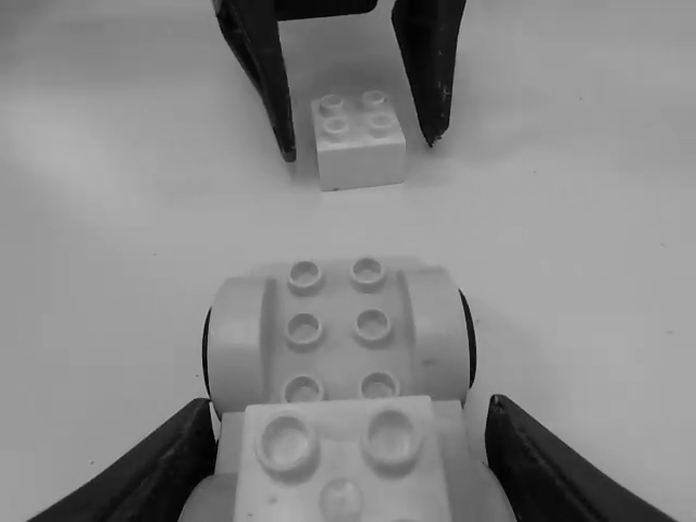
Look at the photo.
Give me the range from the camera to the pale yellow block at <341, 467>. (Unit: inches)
~2.6 in.

